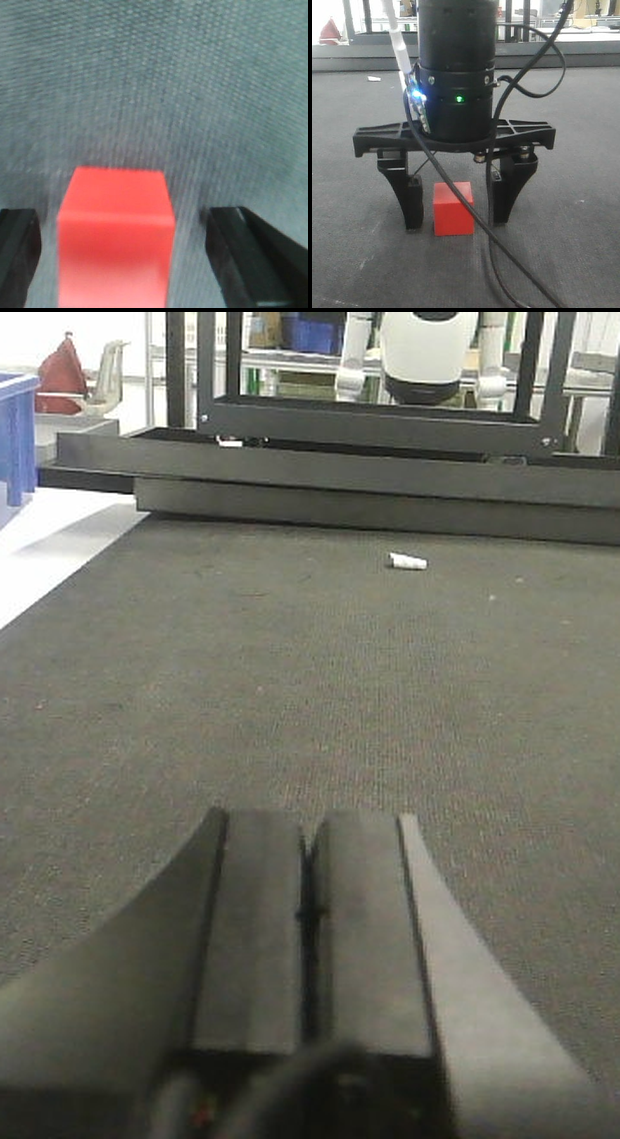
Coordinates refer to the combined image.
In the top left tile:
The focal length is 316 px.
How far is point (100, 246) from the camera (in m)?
0.09
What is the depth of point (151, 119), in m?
0.11
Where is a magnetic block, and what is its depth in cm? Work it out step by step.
Pixel: (115, 237)
Edges: (58, 237), (173, 237)
Span in pixels = 173 - 58 = 115 px
Physical span: about 3.3 cm
Depth = focal length * physical span / span in pixels = 316 * 3.3 / 115 = 9.1 cm
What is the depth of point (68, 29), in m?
0.10
